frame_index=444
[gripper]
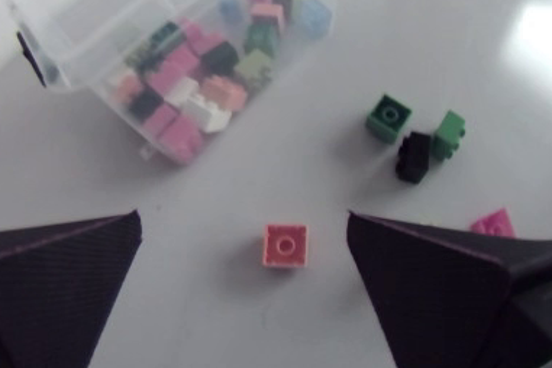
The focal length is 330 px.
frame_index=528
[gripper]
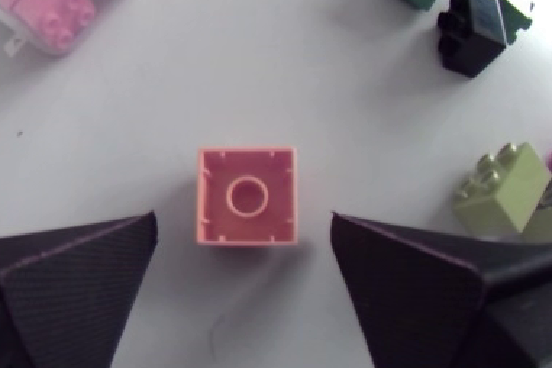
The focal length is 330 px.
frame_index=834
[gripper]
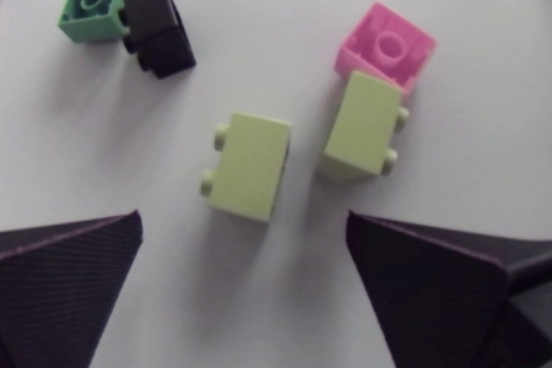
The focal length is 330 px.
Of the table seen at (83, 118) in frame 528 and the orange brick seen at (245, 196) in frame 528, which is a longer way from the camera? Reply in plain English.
It would be the table.
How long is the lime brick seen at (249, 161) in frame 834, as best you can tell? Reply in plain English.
Somewhere around 3.1 cm.
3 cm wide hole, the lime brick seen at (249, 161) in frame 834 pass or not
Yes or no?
yes
